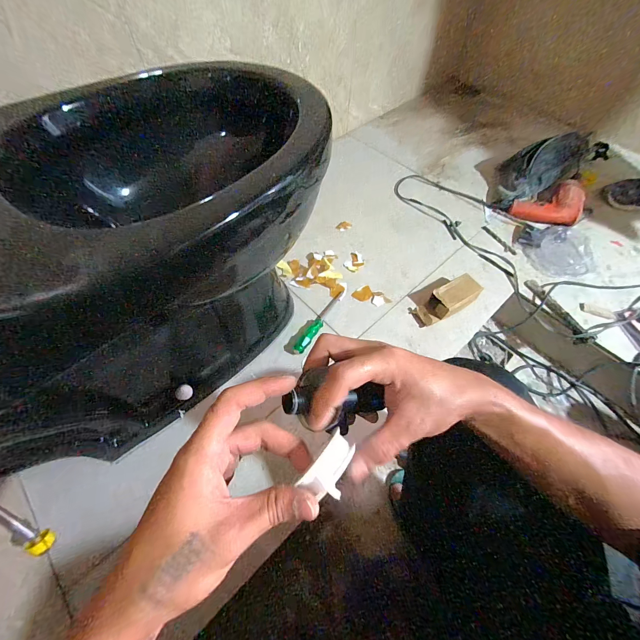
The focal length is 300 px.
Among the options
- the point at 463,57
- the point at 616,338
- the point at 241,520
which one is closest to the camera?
the point at 241,520

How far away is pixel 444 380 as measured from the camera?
0.735 ft

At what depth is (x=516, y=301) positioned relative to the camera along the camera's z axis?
71.3 cm

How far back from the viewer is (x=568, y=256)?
2.446ft

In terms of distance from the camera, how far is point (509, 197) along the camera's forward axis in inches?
33.16

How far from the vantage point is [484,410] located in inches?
8.99

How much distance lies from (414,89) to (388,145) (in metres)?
0.376

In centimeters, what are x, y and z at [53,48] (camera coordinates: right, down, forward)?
(-43.6, -44.5, 48.5)

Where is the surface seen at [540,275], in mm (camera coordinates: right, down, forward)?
(546, -110, 734)

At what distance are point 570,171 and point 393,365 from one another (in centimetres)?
105.3

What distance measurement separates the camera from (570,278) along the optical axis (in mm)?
721

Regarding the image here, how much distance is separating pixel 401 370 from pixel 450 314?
49.7cm

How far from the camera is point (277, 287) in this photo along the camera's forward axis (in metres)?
0.633

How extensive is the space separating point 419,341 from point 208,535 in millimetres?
556

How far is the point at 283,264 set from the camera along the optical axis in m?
0.743

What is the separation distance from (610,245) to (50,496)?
132.3cm

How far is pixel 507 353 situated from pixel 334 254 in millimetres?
504

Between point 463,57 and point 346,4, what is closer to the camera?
point 346,4

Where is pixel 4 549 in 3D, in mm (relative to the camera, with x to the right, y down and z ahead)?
(-410, 298, 385)

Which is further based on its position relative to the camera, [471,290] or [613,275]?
[613,275]

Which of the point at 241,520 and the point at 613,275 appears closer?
the point at 241,520

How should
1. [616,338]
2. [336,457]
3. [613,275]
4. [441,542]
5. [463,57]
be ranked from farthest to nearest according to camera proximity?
1. [463,57]
2. [613,275]
3. [616,338]
4. [441,542]
5. [336,457]

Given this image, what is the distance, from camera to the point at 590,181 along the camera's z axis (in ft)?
3.010
